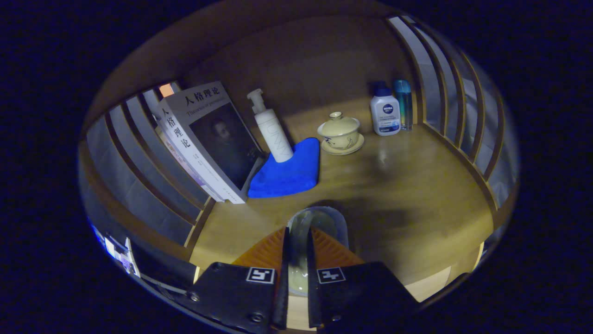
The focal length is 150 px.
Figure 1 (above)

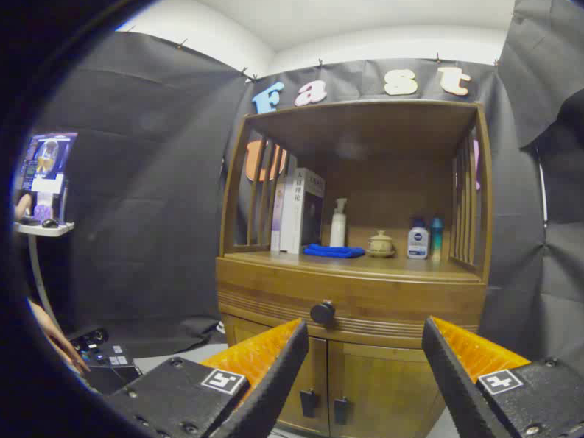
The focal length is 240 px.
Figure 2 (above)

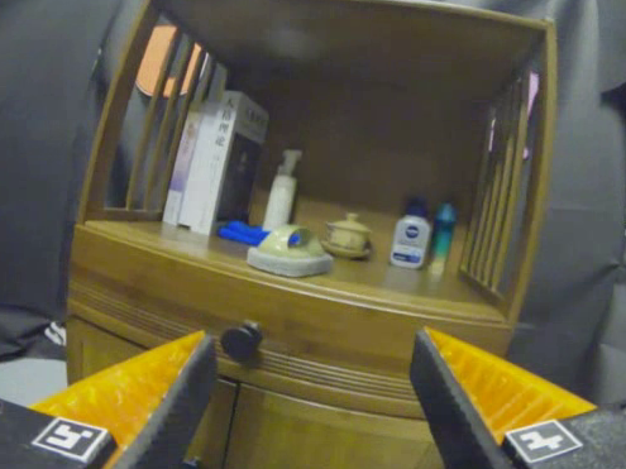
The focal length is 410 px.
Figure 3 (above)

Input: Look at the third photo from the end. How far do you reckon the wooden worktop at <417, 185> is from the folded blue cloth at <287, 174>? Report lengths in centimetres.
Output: 21.5
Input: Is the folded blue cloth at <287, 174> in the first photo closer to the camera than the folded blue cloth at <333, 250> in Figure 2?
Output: Yes.
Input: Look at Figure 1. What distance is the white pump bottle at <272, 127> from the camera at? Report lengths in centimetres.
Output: 28.3
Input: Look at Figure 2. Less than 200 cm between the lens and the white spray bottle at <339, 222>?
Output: Yes.
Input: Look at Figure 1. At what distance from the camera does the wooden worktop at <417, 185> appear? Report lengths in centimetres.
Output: 16.5
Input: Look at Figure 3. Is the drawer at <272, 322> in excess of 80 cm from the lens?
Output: No.
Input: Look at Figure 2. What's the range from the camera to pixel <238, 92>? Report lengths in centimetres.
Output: 152.6
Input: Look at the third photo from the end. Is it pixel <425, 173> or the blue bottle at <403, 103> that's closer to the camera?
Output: pixel <425, 173>
